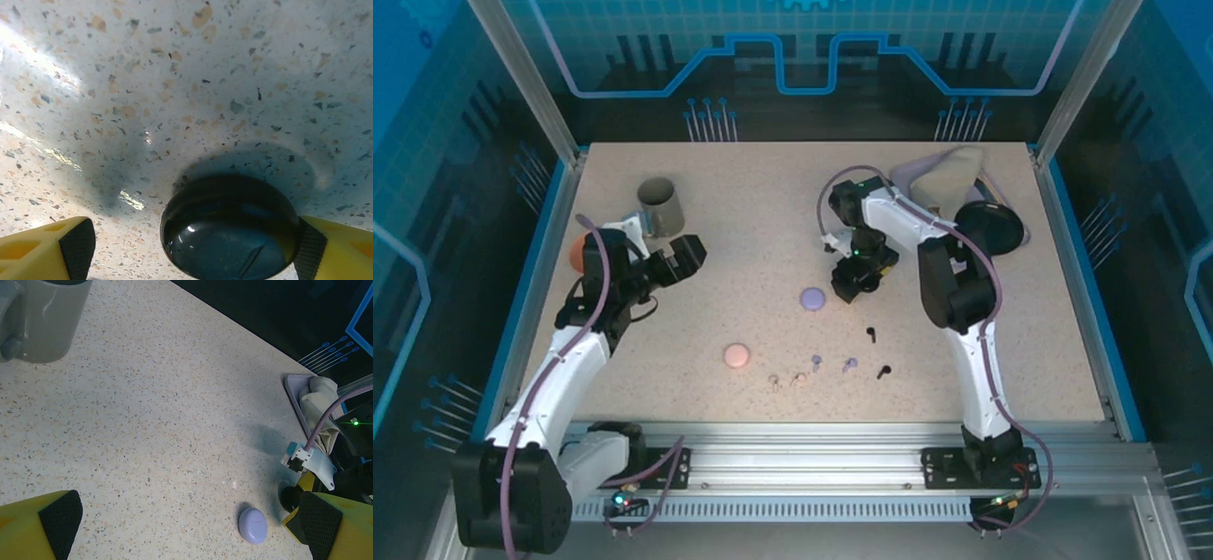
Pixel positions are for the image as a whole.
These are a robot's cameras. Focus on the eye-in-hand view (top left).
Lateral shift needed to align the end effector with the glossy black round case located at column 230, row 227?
0.5 inches to the right, more or less.
